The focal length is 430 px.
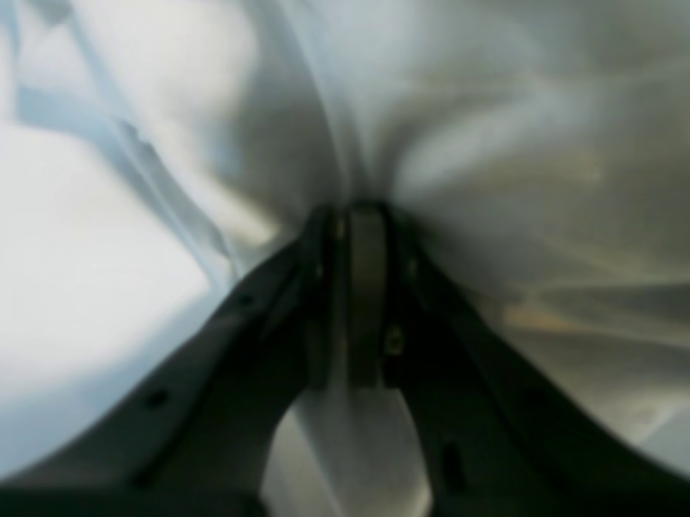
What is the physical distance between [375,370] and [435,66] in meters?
0.072

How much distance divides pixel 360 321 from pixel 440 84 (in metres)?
0.059

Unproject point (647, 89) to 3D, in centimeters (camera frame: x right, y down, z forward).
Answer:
(7.4, -4.1, 10.2)

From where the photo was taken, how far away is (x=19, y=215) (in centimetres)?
11.2

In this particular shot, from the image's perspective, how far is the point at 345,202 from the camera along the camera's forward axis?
111 mm

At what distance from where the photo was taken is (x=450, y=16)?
0.323 feet

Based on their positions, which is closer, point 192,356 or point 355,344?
point 192,356

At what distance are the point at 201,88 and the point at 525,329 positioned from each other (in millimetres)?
105

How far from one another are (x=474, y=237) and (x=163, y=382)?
0.250ft

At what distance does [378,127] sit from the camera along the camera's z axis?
105mm

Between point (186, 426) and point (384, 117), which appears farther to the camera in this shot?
point (384, 117)

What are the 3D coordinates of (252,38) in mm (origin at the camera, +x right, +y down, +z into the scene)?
(-23, -54, 105)

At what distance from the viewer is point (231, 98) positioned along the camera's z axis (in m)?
0.109

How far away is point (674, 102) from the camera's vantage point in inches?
4.01

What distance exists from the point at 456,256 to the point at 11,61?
0.407ft

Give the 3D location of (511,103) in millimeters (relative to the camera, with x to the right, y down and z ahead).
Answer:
(39, -36, 99)

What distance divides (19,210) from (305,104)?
0.262ft

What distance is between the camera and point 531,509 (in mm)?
40

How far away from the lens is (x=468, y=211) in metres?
0.104

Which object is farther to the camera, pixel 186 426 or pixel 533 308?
pixel 533 308

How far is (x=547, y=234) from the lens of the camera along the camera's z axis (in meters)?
0.103
